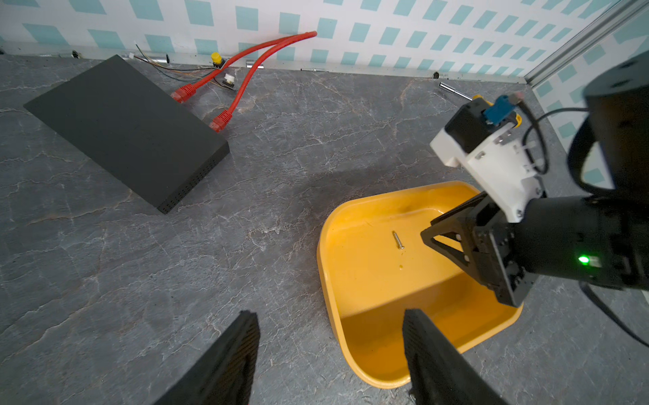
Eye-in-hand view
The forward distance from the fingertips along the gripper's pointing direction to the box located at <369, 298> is 5 inches.
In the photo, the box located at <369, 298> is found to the right of the gripper.
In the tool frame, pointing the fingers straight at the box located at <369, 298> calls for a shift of 2 inches to the right and 6 inches down.
